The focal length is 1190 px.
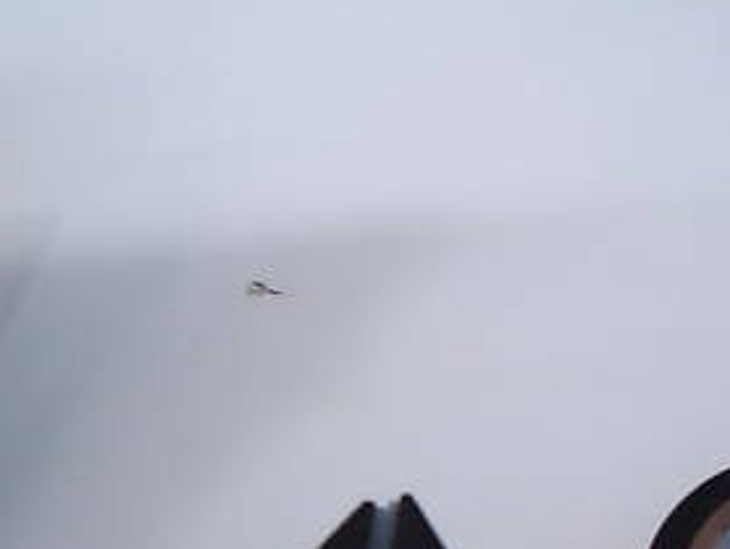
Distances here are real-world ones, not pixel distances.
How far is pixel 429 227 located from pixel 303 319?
4.3 cm

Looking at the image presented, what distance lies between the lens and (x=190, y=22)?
0.41m

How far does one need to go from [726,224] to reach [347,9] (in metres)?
0.17

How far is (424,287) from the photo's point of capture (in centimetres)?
27.0

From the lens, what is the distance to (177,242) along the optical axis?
11.83 inches

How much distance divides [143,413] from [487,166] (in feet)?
0.36

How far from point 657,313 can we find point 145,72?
199mm

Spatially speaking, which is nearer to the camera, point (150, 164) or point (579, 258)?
point (579, 258)

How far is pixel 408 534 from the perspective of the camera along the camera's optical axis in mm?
125

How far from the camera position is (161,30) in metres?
0.41

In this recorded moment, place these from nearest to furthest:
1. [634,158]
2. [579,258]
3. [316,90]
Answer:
[579,258], [634,158], [316,90]

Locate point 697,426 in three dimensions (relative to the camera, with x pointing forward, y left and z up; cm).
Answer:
(22.2, -6.3, -2.9)

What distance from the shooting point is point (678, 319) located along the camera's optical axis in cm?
24.7

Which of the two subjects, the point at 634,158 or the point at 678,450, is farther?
the point at 634,158

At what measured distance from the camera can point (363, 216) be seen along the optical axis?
0.976ft

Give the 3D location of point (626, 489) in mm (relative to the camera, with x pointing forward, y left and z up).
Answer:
(212, -47, -39)

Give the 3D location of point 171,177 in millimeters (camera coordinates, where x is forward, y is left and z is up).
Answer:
(327, 51, 26)

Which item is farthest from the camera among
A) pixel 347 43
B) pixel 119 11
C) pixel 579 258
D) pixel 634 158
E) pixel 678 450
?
pixel 119 11

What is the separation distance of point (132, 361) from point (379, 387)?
0.06 m

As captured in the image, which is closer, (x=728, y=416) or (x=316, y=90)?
(x=728, y=416)

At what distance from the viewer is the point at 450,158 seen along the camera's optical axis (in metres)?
0.31

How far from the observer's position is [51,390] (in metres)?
0.26

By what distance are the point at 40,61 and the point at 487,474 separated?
244 millimetres
